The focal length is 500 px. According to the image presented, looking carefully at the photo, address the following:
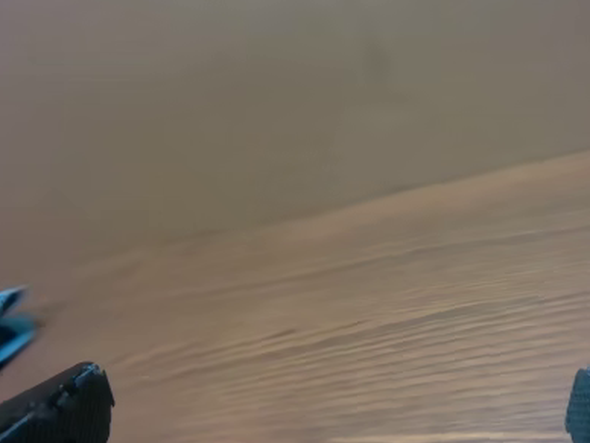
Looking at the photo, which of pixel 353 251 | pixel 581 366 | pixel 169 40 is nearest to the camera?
pixel 581 366

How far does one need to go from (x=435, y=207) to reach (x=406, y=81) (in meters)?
0.151

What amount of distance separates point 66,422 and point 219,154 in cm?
61.6

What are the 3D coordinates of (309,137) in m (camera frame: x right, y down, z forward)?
(0.020, -0.108, 0.635)

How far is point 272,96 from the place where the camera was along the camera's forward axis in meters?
0.621

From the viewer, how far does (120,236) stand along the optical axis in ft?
2.685

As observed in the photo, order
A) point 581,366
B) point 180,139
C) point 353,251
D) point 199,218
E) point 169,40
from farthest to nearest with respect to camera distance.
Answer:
point 199,218, point 180,139, point 169,40, point 353,251, point 581,366

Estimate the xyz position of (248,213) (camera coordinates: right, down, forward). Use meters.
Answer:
(-0.065, -0.012, 0.724)

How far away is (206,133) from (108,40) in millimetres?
165

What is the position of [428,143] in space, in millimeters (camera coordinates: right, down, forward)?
(165, -96, 594)

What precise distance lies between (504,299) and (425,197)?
22.9 centimetres

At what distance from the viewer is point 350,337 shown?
417mm

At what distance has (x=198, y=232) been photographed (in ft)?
2.515

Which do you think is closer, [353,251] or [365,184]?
[353,251]

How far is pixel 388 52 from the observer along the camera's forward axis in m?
0.554

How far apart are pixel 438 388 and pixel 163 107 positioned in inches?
20.11

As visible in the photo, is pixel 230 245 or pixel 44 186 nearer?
pixel 230 245

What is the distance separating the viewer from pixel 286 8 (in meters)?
0.560

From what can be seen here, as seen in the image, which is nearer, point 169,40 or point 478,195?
point 478,195

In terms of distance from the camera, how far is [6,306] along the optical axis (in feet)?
2.138

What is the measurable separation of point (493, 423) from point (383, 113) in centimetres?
39.4

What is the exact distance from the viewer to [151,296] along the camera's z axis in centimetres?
64.6

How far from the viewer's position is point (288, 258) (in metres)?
0.592
